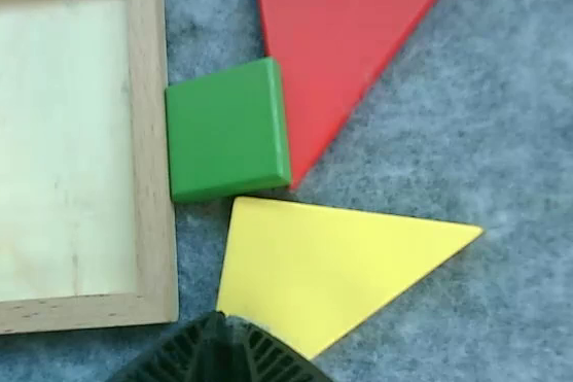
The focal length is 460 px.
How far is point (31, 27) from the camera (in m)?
0.151
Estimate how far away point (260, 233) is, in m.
0.130
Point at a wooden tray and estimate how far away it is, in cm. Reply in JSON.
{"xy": [45, 230], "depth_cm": 14.0}
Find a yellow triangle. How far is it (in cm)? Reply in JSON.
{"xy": [311, 269], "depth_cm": 12.6}
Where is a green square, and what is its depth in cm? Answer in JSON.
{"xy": [224, 114], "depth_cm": 13.2}
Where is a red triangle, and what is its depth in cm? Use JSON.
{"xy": [331, 39], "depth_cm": 13.5}
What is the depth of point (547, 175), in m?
0.131
